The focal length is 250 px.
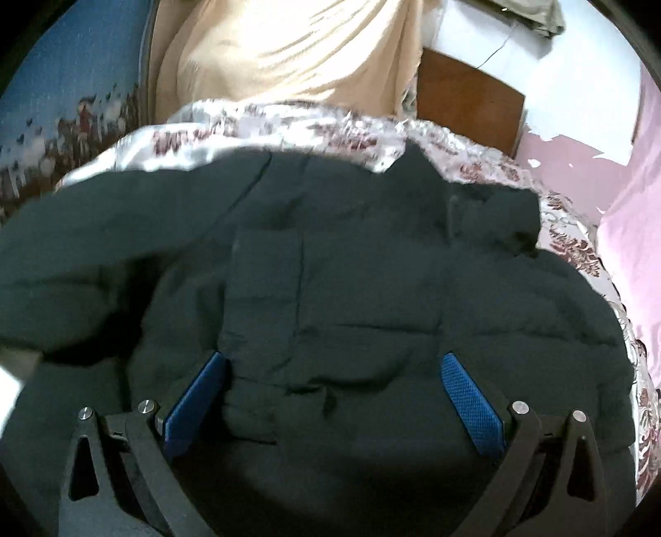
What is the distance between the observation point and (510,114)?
100.0 cm

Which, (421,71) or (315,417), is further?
(421,71)

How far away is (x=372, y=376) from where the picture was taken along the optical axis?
0.110m

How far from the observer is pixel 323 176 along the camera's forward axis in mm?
228

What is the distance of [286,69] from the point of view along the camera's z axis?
2.376 ft

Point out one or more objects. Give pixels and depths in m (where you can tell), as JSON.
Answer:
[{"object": "headboard", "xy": [467, 103], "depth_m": 1.031}, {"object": "draped curtain", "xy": [289, 50]}]

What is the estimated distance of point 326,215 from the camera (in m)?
0.192

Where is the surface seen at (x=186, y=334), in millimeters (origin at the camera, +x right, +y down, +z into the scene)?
(-70, 27, 108)

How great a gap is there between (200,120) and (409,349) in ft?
1.640

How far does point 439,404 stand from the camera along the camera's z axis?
98 millimetres

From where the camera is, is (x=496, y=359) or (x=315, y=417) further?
(x=496, y=359)

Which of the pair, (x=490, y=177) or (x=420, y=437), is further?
(x=490, y=177)

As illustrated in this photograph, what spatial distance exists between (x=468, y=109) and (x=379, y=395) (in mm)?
1577

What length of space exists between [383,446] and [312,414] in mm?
32

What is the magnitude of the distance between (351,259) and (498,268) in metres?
0.137

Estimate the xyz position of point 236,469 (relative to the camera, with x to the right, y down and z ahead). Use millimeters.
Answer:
(-34, 68, 68)

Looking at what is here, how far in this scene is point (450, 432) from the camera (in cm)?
8.3

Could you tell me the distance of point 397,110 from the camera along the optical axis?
1.094 m
